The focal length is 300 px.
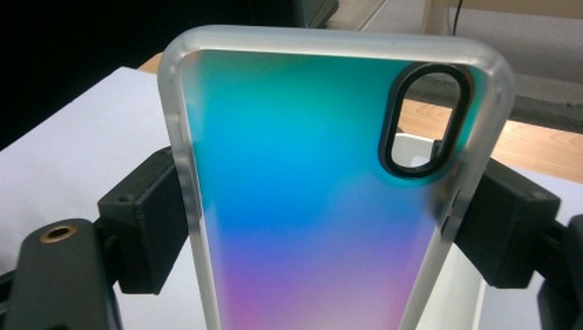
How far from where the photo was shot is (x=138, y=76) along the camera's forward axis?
580 mm

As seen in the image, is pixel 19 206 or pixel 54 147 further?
pixel 54 147

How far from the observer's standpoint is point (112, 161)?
0.44 metres

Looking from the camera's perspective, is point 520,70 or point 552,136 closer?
point 552,136

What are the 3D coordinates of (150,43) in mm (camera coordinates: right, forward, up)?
(-635, 1344, 549)

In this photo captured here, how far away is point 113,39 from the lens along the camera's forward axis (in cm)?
118.1

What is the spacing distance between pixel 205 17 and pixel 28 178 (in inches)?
47.93

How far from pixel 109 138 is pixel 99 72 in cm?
89.2

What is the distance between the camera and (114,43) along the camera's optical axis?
119.3cm

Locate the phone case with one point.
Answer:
(323, 186)

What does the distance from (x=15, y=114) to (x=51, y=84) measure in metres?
0.15

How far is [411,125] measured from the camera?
427 millimetres

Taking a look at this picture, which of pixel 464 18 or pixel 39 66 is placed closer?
pixel 39 66

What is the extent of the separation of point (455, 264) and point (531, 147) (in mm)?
214

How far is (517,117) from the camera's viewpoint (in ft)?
4.24

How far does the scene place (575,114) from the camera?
125.4 centimetres

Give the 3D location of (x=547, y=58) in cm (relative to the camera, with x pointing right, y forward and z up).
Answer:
(131.1, 151.5, 54.3)

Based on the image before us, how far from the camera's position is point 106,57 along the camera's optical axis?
1178 mm
